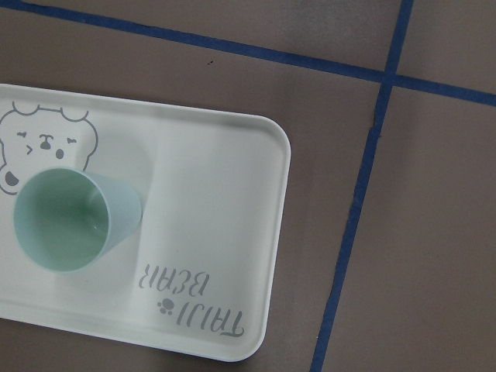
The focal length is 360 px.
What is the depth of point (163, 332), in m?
0.336
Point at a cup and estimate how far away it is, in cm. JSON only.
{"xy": [73, 215], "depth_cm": 32.3}
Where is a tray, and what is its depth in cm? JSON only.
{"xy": [183, 287], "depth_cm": 33.4}
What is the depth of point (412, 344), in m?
0.318
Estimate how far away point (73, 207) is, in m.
0.323
